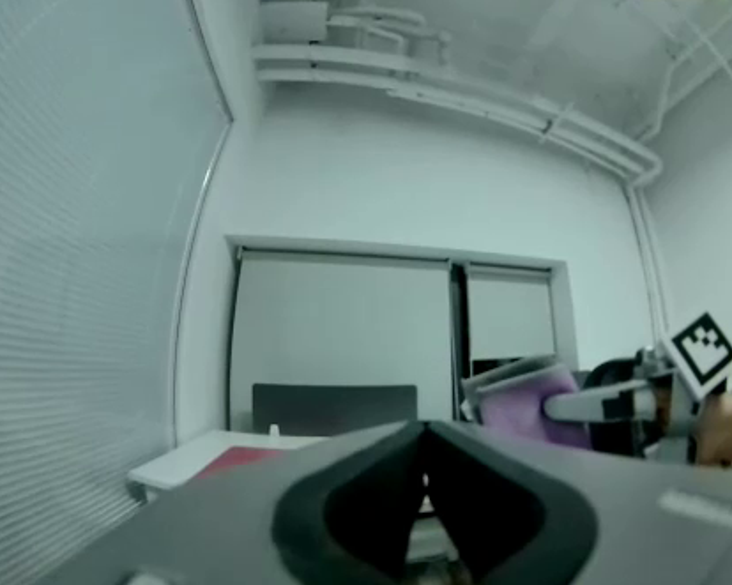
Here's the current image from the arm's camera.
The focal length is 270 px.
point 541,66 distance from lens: 1.53 m
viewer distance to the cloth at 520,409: 0.23 m
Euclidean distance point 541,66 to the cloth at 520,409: 2.73 m
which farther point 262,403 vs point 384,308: Point 384,308
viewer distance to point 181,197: 1.14 m
